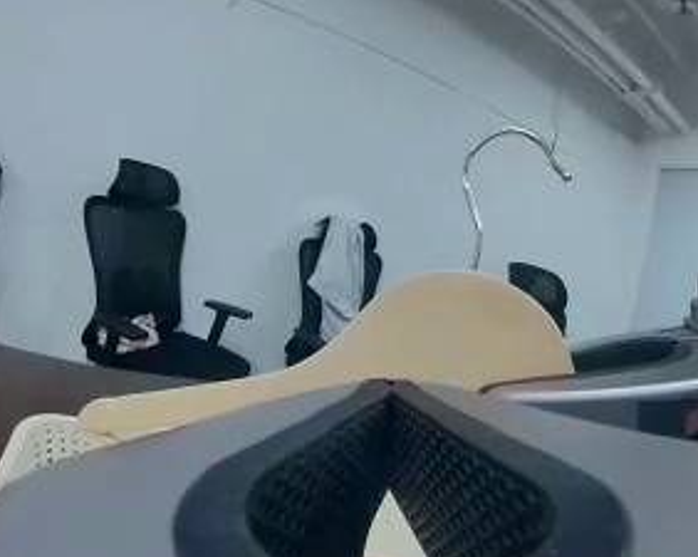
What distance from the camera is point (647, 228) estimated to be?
2.840m

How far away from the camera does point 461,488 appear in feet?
0.264

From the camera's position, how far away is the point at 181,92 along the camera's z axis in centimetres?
160.3

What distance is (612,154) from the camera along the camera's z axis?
2807 millimetres

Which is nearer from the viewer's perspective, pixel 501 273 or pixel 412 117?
pixel 412 117

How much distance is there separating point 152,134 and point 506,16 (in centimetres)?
249.9

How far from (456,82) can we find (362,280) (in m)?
1.395

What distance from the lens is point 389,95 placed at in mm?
1959

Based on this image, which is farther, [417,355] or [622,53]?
[622,53]

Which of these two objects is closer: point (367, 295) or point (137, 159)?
point (137, 159)

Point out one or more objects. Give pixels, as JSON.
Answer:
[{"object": "hanger", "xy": [407, 323]}]

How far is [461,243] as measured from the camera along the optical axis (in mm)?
2308

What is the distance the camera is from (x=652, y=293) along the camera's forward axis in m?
2.770

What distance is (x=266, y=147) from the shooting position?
1804mm

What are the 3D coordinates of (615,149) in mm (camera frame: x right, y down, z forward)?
(2467, -1105, 2814)

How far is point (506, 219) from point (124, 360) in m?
2.311

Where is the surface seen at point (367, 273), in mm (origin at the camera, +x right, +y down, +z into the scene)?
(99, -25, 2033)

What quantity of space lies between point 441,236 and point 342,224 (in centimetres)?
69.5
